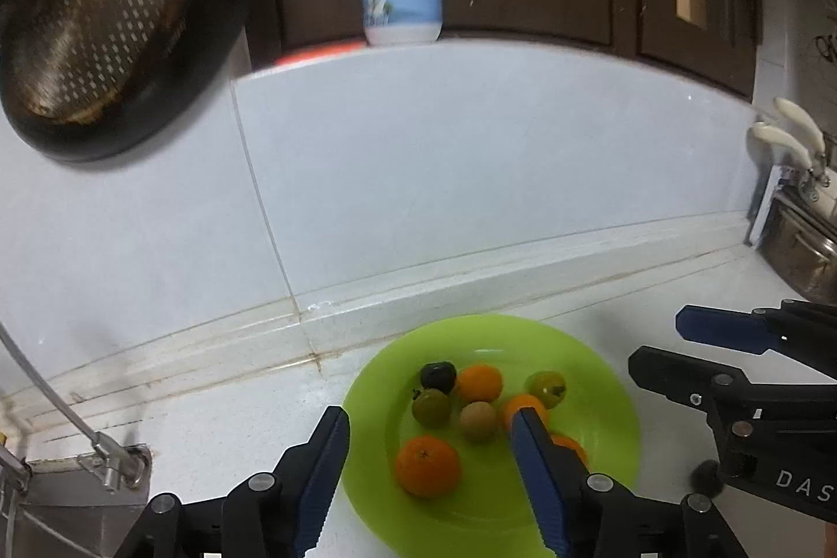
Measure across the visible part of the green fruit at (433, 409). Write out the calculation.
Actual span ≈ 2.8 cm
Endpoints: (411, 409), (451, 409)
Apparent span = 451 − 411 = 40 px
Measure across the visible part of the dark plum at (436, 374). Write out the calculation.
Actual span ≈ 2.7 cm
Endpoints: (420, 370), (455, 380)
Apparent span = √((455 − 420)² + (380 − 370)²) = 36 px
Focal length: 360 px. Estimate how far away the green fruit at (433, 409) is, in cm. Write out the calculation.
Distance = focal length × actual span / apparent span = 360 × 2.8 / 40 = 25.2 cm
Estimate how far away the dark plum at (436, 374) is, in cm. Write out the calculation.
Distance = focal length × actual span / apparent span = 360 × 2.7 / 36 = 27.0 cm
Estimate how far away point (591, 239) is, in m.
0.346
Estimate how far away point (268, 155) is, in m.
0.206
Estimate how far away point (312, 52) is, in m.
0.194
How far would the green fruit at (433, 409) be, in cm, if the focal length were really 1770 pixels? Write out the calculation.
Distance = focal length × actual span / apparent span = 1770 × 2.8 / 40 = 123.9 cm
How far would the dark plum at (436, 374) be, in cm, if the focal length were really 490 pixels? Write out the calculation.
Distance = focal length × actual span / apparent span = 490 × 2.7 / 36 = 36.8 cm
